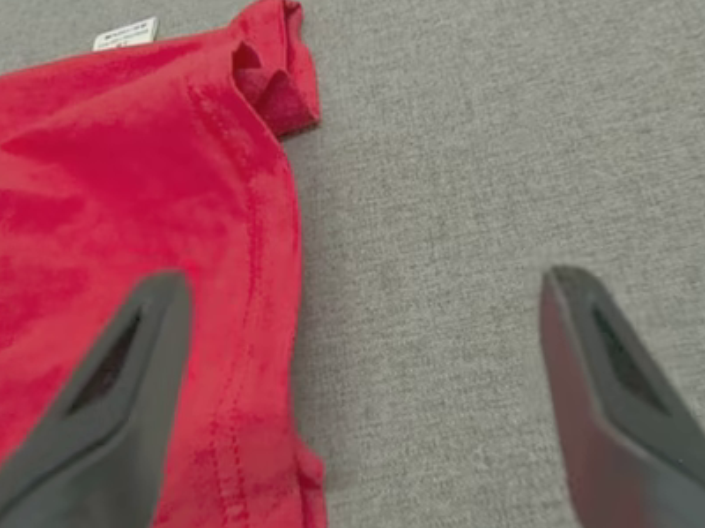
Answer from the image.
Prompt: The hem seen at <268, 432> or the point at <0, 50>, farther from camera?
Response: point at <0, 50>

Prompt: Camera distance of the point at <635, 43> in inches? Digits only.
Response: 10

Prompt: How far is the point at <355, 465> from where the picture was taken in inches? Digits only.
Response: 8

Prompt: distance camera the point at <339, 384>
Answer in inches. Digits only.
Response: 8

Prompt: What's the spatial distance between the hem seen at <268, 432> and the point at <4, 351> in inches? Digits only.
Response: 3

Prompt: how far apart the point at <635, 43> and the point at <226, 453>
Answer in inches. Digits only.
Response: 6

